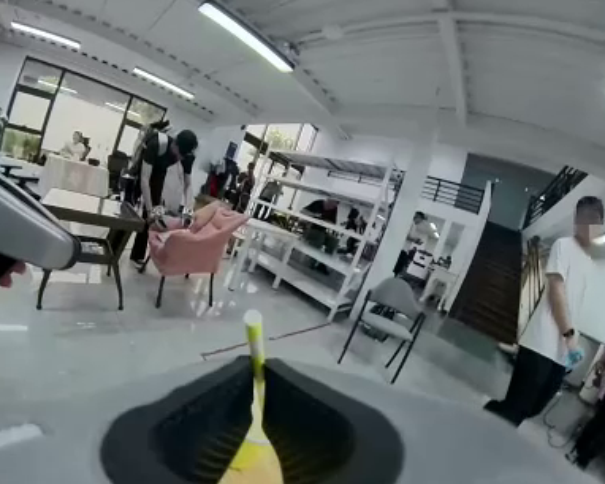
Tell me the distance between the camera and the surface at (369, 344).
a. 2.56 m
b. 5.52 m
a
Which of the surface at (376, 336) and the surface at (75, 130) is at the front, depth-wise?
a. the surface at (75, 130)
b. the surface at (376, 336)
b
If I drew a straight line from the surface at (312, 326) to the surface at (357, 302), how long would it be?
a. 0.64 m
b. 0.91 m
b
